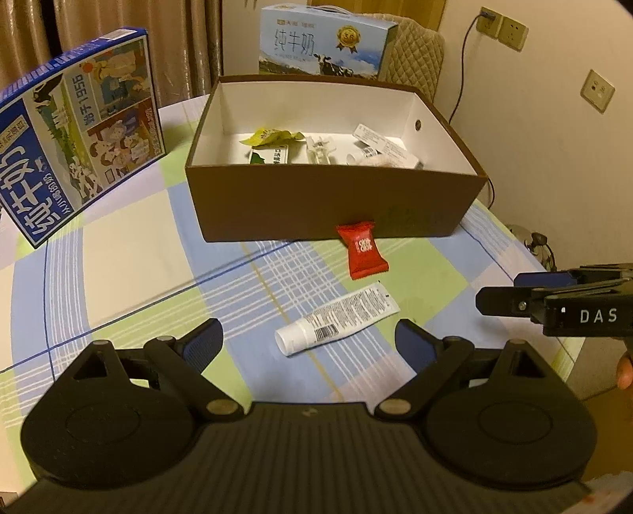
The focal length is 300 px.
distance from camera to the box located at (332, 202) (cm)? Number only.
31.4
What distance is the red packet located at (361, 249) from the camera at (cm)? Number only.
33.9
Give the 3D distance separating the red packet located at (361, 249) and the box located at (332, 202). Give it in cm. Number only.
6.7
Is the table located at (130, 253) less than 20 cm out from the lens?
no
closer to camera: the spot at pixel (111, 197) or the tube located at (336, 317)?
tube located at (336, 317)
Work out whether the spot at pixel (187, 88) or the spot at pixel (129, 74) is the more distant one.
spot at pixel (187, 88)
